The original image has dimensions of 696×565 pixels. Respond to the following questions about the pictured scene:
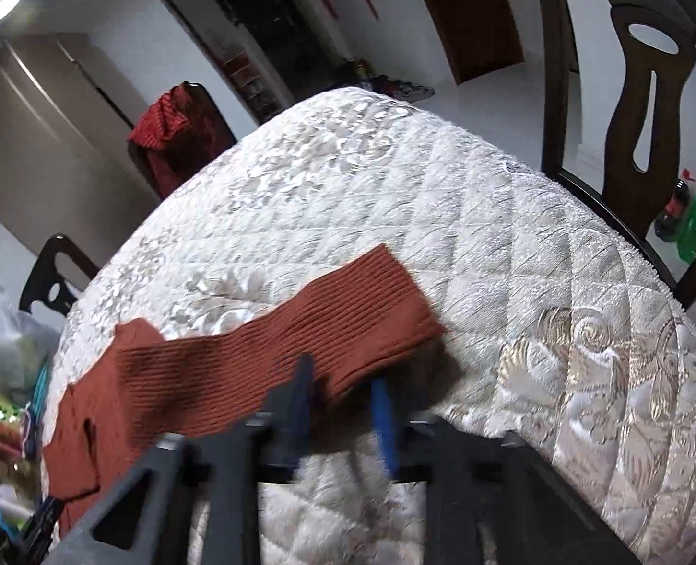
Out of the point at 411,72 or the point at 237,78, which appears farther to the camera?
the point at 237,78

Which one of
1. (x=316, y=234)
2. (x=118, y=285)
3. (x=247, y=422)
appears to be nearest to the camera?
(x=247, y=422)

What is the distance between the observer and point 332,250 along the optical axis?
0.601 feet

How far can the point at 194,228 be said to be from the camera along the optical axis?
309 mm

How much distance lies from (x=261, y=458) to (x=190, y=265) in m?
0.245

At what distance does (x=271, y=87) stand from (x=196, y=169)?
92.64 inches

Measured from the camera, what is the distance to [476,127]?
53.30 inches

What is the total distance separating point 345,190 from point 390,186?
37 millimetres

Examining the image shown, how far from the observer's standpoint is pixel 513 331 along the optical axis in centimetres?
10.9

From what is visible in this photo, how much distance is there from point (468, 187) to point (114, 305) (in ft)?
1.472

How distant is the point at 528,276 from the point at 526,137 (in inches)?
59.34

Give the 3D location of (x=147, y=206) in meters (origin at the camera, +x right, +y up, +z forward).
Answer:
(-0.747, 0.290, 0.893)

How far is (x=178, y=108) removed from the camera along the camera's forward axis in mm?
674

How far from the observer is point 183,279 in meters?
0.254

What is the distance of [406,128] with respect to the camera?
230mm

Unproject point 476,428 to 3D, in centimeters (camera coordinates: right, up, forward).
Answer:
(5.0, -5.5, 9.6)

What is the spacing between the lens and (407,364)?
12.3 centimetres

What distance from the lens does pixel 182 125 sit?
68.4cm

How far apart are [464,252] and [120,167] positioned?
3.775 feet

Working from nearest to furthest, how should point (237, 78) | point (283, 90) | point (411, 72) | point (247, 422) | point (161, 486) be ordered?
point (161, 486) → point (247, 422) → point (411, 72) → point (237, 78) → point (283, 90)

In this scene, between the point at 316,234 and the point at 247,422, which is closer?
the point at 247,422

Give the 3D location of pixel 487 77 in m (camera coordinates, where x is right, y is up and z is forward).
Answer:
(1.052, 1.531, 1.636)
